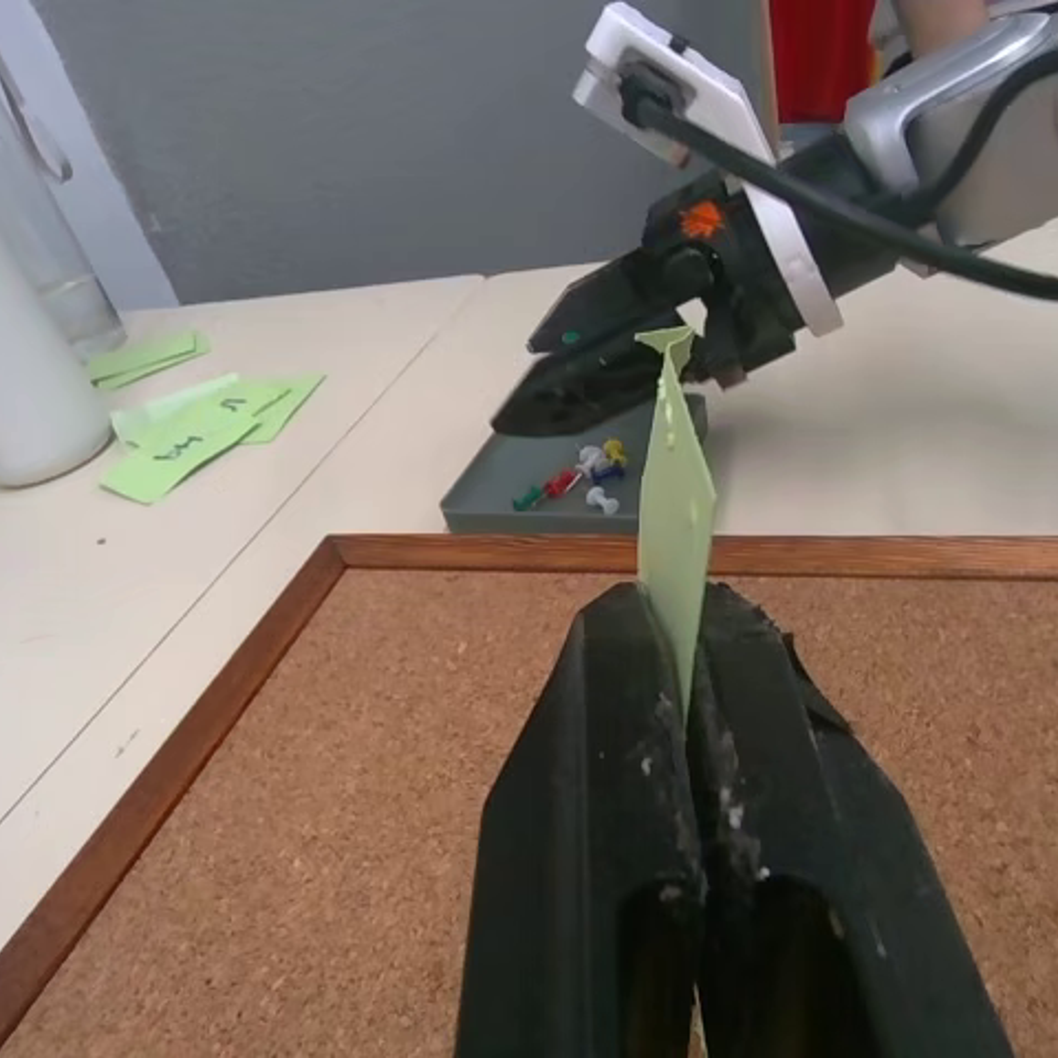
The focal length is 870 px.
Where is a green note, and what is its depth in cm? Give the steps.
Pixel: (179, 446)
Edge pixels: (115, 493), (232, 410)
Size in pixels = √((232 - 115)² + (493 - 410)²) = 143 px
Physical size ≈ 8.1 cm
Distance = focal length × physical size / size in pixels = 870 × 8.1 / 143 = 49.3 cm
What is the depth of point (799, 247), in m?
0.253
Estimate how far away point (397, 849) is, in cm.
21.3
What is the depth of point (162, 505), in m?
0.432
